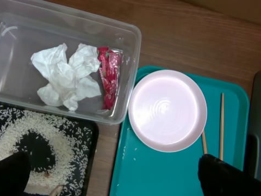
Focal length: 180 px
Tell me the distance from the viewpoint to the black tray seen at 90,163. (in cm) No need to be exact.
38
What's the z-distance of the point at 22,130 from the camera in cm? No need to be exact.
36
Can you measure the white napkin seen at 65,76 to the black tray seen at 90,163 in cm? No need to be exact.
19
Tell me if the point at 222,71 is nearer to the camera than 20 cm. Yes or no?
No
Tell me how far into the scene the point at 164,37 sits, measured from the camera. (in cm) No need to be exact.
45
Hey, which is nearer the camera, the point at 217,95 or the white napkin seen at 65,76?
white napkin seen at 65,76
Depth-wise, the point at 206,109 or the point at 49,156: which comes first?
point at 49,156
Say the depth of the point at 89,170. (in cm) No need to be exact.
38
